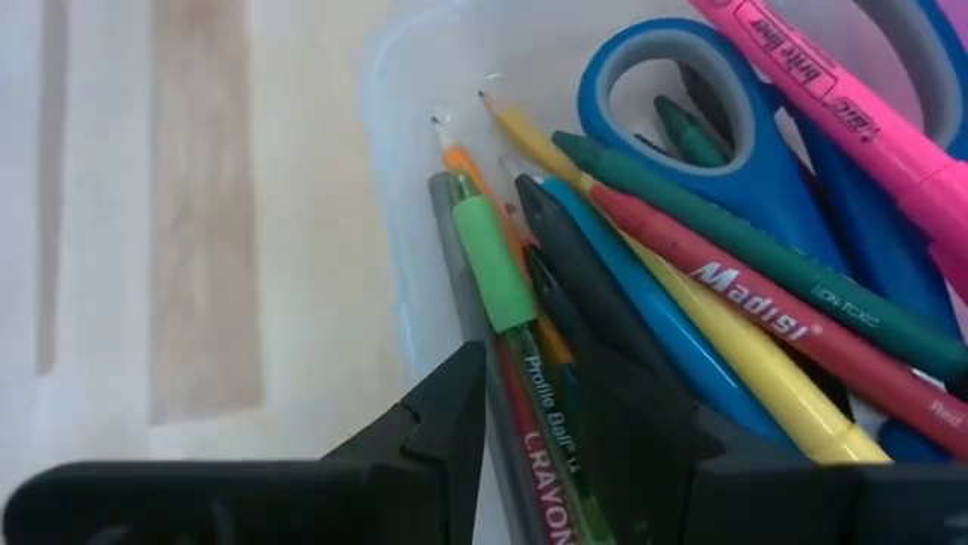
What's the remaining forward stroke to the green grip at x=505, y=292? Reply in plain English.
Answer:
The approach-axis offset between the TCP and the green grip at x=505, y=292 is 0.5 in.
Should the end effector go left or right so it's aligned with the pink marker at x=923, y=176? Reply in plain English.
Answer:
The pink marker at x=923, y=176 lies to the gripper's right.
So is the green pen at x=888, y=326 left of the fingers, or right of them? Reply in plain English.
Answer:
In the photo, the green pen at x=888, y=326 is found to the right of the gripper.
